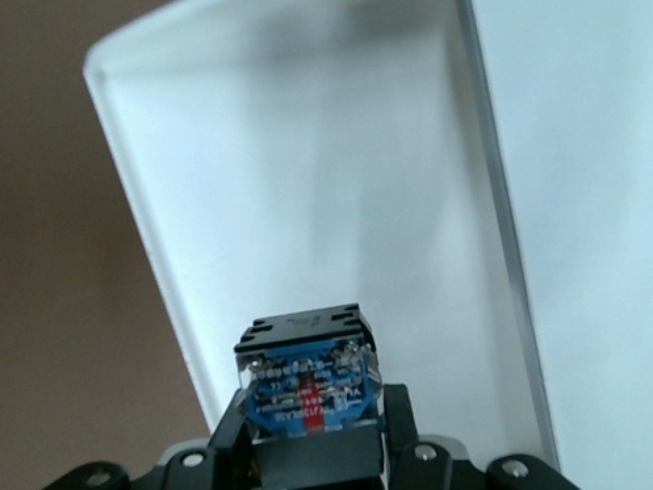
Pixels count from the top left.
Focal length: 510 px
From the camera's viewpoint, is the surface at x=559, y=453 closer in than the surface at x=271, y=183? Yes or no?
Yes
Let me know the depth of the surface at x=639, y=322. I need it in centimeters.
17.6
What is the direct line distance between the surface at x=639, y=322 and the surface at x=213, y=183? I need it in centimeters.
17.9
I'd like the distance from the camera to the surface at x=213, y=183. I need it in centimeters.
22.8
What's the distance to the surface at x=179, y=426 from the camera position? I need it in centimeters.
48.6
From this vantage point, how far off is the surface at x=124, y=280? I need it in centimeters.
45.5
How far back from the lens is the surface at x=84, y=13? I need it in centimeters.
40.5
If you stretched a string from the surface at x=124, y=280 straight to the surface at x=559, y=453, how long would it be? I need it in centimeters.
37.9
